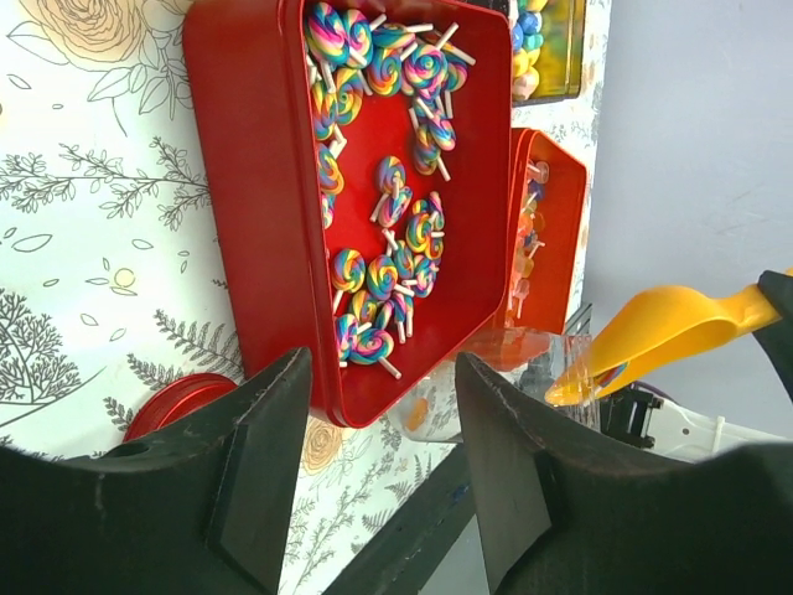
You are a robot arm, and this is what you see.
Prompt: Compared to 3 cm, is the yellow scoop at (673, 322) wider? Reply YES or NO.
Response: YES.

Prompt: I need the actual distance from the yellow scoop at (673, 322) to the red tray at (243, 44), not the on-screen one. [cm]
Response: 25.6 cm.

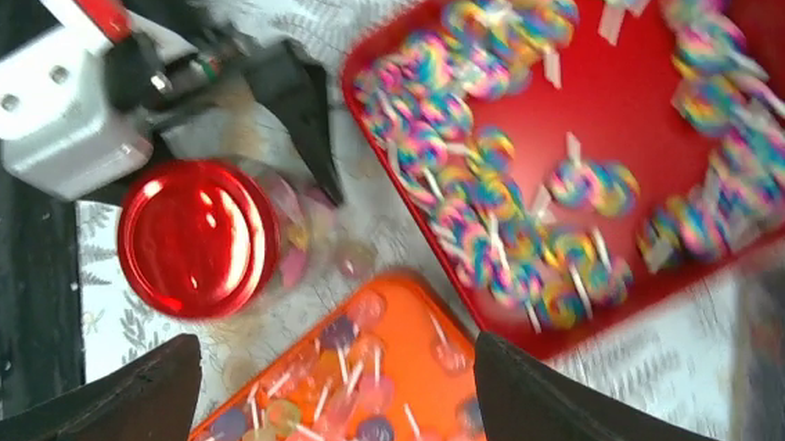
Prompt: Compared to 4 cm, is the red lid at (198, 232) wider? Reply YES or NO.
Response: YES.

Prompt: I need the actual distance from the red lid at (198, 232) to the red tray at (614, 100), not the on-screen one. [cm]
Response: 23.2 cm.

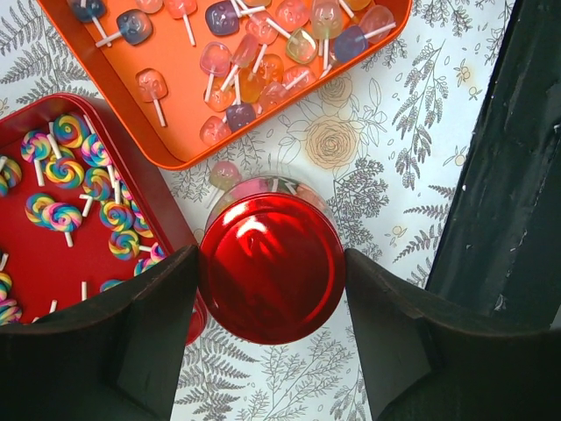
Prompt: I need the actual distance from the red tray at (47, 271) to the red lid at (272, 285), not the on-screen one. [cm]
Response: 23.6 cm.

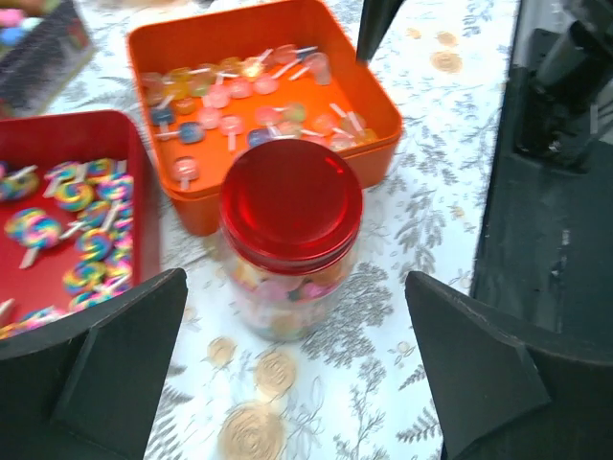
Prompt: I need the actual distance from the orange tray at (192, 42) to the red tray at (41, 141), not the on-screen one. [cm]
Response: 15.8 cm.

